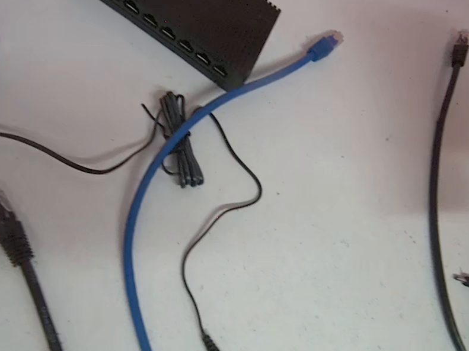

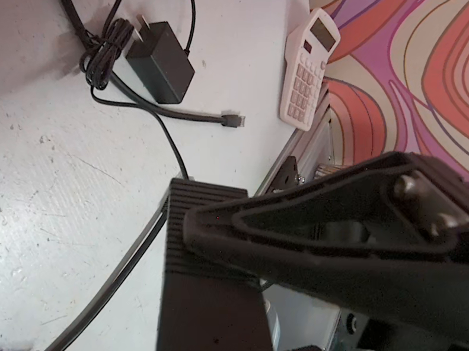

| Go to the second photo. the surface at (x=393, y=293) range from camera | 9.2cm |
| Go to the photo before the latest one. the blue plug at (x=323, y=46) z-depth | 34.3cm |
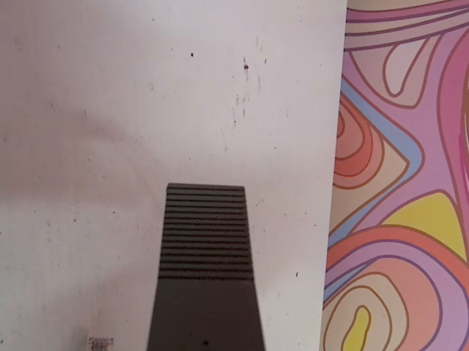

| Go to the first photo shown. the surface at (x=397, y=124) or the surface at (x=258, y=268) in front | the surface at (x=258, y=268) |
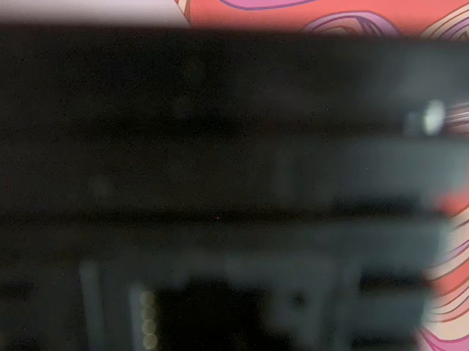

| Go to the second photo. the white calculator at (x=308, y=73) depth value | 59.8cm |
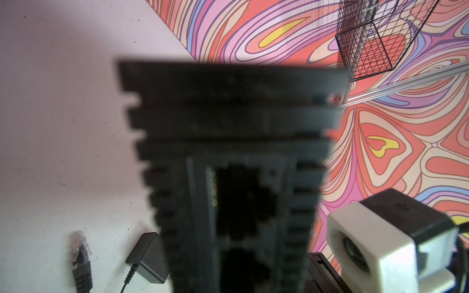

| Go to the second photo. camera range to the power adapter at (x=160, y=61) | 29.8cm |
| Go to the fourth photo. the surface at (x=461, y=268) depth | 74.3cm |
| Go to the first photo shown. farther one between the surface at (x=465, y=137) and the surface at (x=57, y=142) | the surface at (x=465, y=137) |
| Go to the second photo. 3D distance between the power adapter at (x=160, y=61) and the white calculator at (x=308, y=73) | 34.4cm |
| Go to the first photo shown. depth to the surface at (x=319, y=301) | 29.1cm |
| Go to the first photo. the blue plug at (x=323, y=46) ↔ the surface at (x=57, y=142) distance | 22.3cm |
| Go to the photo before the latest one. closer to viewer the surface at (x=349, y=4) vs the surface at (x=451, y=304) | the surface at (x=349, y=4) |
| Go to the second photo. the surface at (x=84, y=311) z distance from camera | 28.2cm |
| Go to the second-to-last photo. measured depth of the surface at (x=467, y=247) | 75.1cm |
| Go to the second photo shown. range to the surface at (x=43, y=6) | 23.7cm |
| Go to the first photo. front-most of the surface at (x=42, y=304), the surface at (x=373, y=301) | the surface at (x=42, y=304) |
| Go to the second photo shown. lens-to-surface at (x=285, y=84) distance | 56.6cm |
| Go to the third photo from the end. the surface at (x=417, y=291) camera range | 61.1cm |
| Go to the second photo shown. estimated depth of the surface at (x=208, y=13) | 39.6cm |
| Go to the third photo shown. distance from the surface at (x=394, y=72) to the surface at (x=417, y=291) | 30.6cm |
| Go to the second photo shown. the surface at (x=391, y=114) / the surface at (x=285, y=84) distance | 27.7cm |
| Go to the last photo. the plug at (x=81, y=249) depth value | 15.5cm |
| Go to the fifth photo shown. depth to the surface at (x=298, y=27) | 47.1cm |
